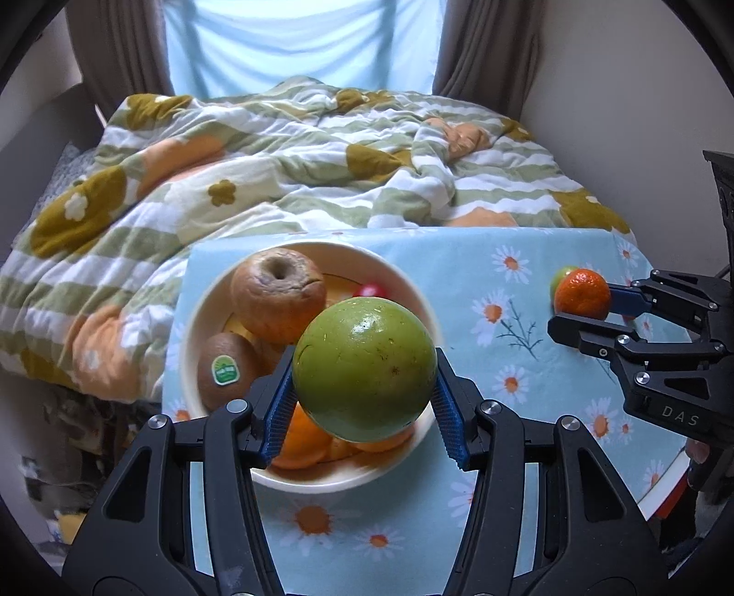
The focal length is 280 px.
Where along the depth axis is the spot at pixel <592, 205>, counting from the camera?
Approximately 524mm.
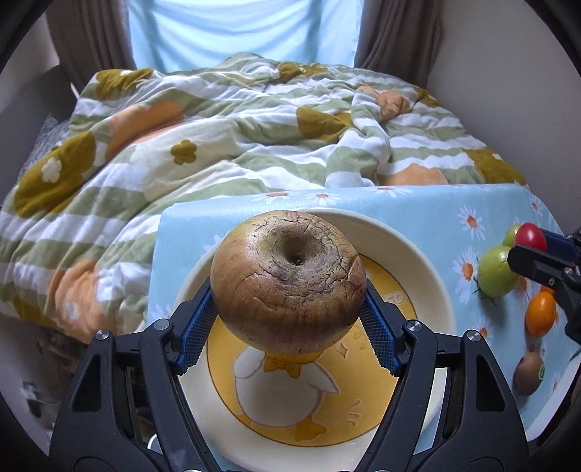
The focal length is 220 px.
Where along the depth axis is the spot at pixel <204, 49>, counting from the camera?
Approximately 909mm.
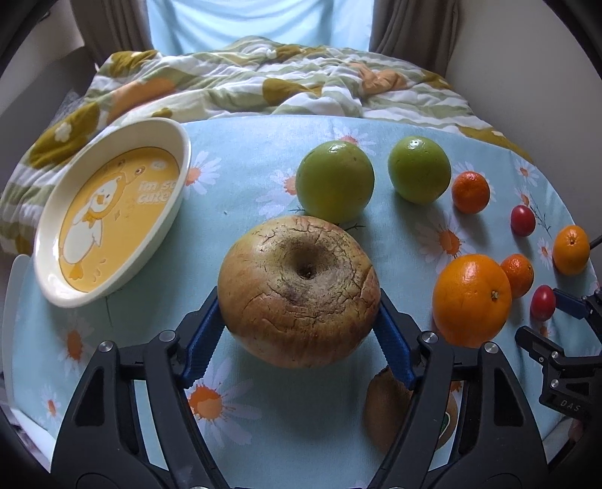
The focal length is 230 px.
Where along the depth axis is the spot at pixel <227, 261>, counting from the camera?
Approximately 90mm.
